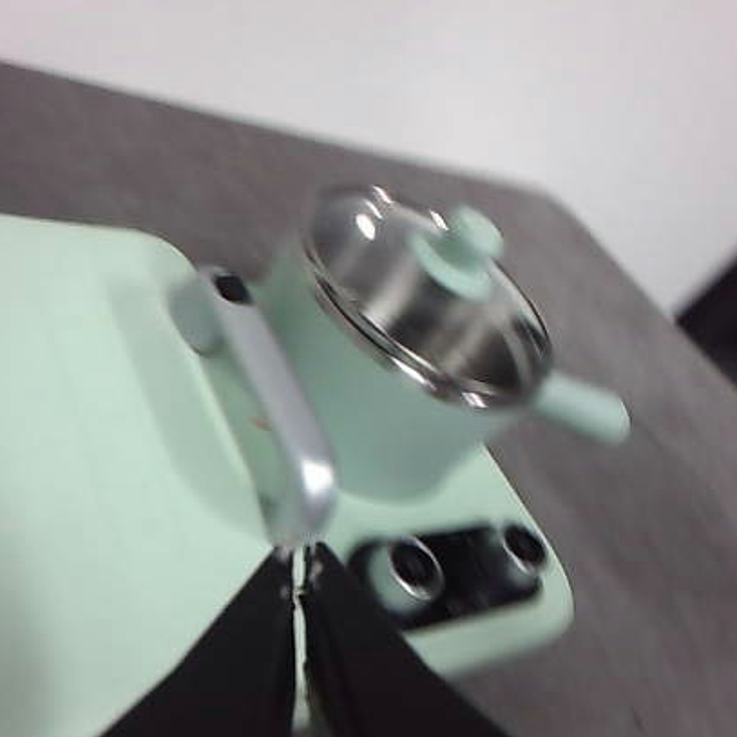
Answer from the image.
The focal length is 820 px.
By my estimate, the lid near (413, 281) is 16.2 inches from the camera.
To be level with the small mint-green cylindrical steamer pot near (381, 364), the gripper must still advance 9.6 inches.
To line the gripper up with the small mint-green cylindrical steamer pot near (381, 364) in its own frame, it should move 1.4 inches right and 2.2 inches down.
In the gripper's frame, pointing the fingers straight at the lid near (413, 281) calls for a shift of 2.2 inches right and 1.2 inches down.
